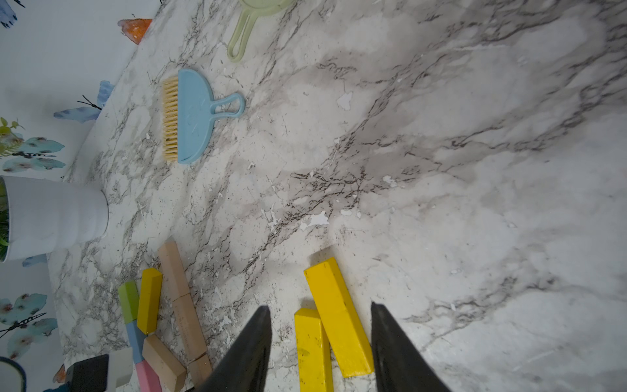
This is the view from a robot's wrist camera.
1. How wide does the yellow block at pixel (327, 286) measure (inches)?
1.3
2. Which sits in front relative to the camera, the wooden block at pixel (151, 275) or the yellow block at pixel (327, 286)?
yellow block
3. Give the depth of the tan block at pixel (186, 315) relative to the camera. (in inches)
11.7
